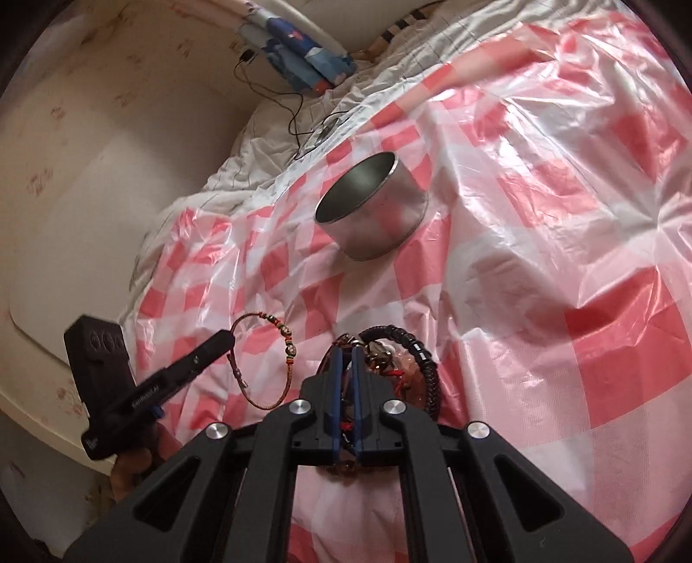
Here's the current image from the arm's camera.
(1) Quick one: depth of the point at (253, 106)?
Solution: The camera is 99.9 centimetres from the point at (253, 106).
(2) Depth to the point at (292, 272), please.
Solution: 31.9 centimetres or so.
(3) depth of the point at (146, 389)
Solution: The depth is 13.9 centimetres.
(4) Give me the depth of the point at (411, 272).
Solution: The camera is 18.6 centimetres from the point at (411, 272).
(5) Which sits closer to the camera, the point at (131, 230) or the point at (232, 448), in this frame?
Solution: It looks like the point at (232, 448) is nearer.
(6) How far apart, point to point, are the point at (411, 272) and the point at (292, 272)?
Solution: Looks like 17.5 centimetres.
